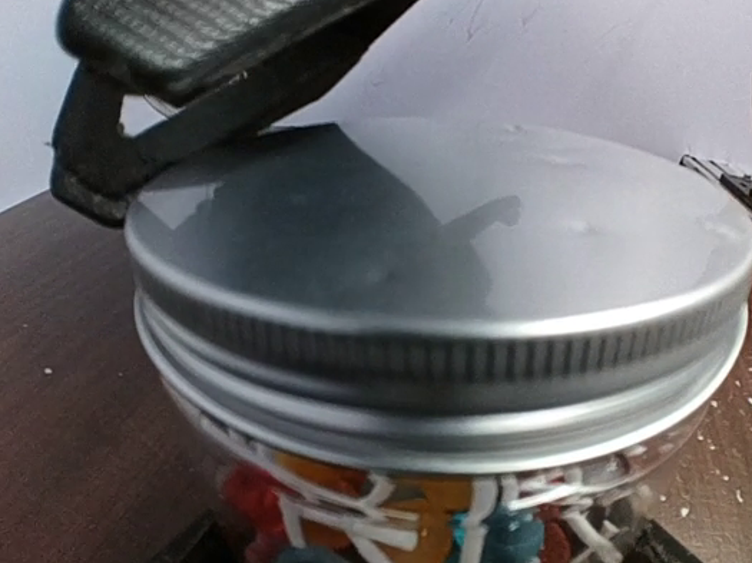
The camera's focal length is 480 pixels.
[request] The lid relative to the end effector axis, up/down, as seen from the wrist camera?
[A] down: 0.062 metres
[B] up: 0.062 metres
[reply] B
